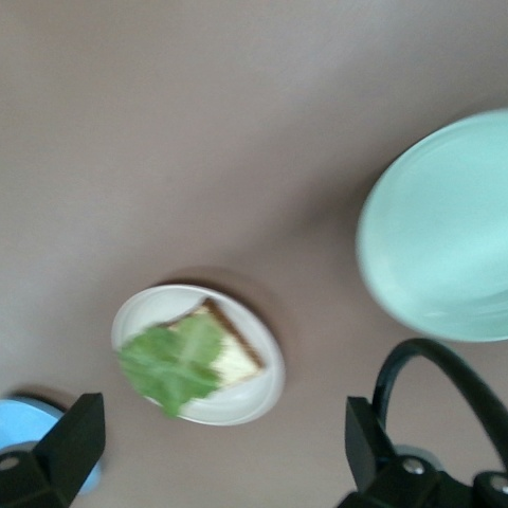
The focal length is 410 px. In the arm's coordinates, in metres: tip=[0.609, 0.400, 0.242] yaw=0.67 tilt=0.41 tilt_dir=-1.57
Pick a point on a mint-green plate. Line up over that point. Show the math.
Mint-green plate: pixel (475, 233)
Spot straight below the gripper: (309, 210)
Gap right in the image ≈ 0.143 m
Gap up in the image ≈ -0.009 m
Image right, in the arm's axes = (cos(yaw), sin(yaw)) = (cos(0.67), sin(0.67)) = (0.784, 0.621)
Image up, in the arm's axes = (-sin(yaw), cos(yaw)) = (-0.621, 0.784)
Move = gap right · image right + gap up · image up = 0.143 · (0.784, 0.621) + (-0.009) · (-0.621, 0.784) = (0.118, 0.082) m
Goal = tip + move = (0.609, 0.400) + (0.118, 0.082) = (0.727, 0.482) m
Distance to move = √(0.118² + 0.082²) = 0.144 m
Lined up before moving (within 0.02 m)? 0.144 ≥ 0.02, so no
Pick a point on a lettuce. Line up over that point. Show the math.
Lettuce: pixel (164, 362)
Spot straight below the gripper: (309, 210)
Gap right in the image ≈ -0.152 m
Gap up in the image ≈ -0.183 m
Image right, in the arm's axes = (cos(yaw), sin(yaw)) = (cos(0.67), sin(0.67)) = (0.784, 0.621)
Image up, in the arm's axes = (-sin(yaw), cos(yaw)) = (-0.621, 0.784)
Move = gap right · image right + gap up · image up = -0.152 · (0.784, 0.621) + (-0.183) · (-0.621, 0.784) = (-0.006, -0.238) m
Goal = tip + move = (0.609, 0.400) + (-0.006, -0.238) = (0.603, 0.162) m
Distance to move = √((-0.006)² + (-0.238)²) = 0.238 m
Lined up before moving (within 0.02 m)? 0.238 ≥ 0.02, so no
